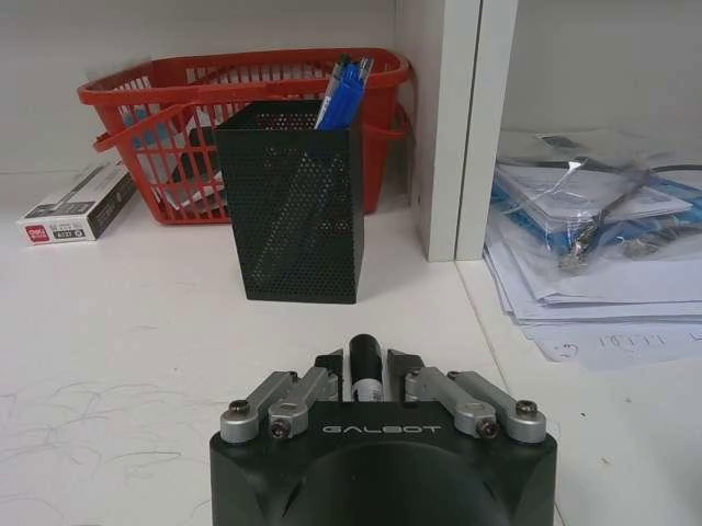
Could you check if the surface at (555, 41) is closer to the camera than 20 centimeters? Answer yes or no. no
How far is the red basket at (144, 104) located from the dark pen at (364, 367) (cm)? 23.7 centimeters
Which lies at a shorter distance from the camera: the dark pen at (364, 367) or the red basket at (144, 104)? the dark pen
